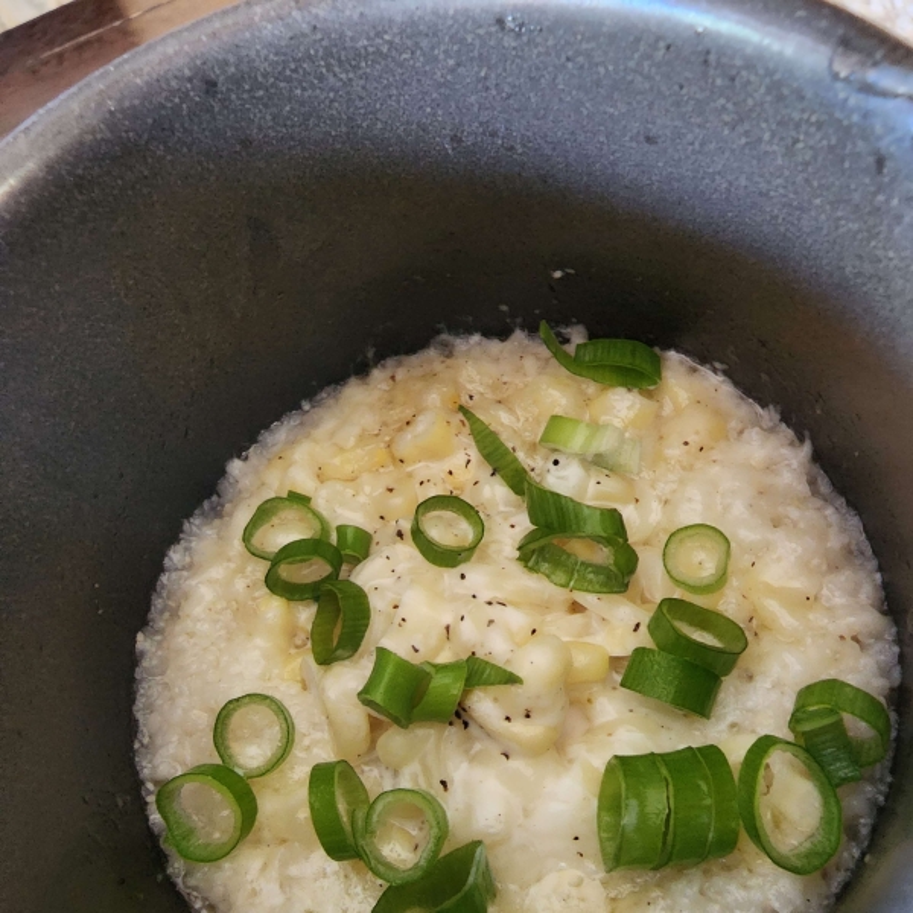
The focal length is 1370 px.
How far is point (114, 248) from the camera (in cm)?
16.9
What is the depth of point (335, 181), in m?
0.179
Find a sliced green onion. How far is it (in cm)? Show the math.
Location: (755, 817)
Opposite edges: (755, 743), (819, 868)
Apparent size = sqrt((819 - 755)^2 + (868 - 743)^2) = 140 px
True size ≈ 1.6 cm
Depth = focal length * true size / apparent size = 1370 * 1.6 / 140 = 15.7 cm
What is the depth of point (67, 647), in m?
0.174
